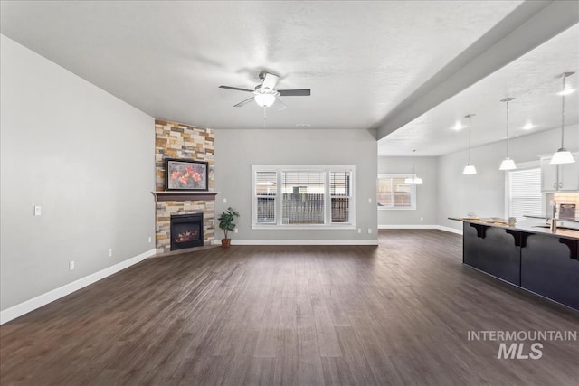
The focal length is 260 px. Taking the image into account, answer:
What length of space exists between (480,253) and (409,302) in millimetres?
2416

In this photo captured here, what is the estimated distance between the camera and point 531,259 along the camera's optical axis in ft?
12.5

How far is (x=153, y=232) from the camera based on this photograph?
5.92 meters

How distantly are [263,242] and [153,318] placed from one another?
421 cm

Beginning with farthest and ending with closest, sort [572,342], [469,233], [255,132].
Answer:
[255,132], [469,233], [572,342]

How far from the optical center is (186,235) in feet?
21.5

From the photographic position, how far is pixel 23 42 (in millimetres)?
3012

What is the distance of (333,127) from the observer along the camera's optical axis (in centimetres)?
680

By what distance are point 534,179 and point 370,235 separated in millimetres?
4278

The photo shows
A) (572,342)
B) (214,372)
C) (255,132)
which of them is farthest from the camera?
(255,132)

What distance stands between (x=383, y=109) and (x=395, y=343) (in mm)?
4346

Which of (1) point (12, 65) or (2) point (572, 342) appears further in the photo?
(1) point (12, 65)

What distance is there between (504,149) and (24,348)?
10129 mm

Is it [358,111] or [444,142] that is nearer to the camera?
[358,111]

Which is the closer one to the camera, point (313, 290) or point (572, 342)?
point (572, 342)

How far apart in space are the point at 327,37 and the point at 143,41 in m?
2.07

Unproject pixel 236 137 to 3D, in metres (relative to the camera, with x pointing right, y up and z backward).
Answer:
(-1.43, 1.49, -7.09)

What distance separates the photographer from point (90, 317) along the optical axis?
9.80 feet

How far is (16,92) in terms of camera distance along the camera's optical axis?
300cm

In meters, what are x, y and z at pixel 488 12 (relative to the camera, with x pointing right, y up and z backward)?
(1.85, 1.68, -2.43)

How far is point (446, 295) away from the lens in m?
3.63

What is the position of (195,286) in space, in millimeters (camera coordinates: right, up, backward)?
(-1430, -1423, -4000)

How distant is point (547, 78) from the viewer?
3.29 meters
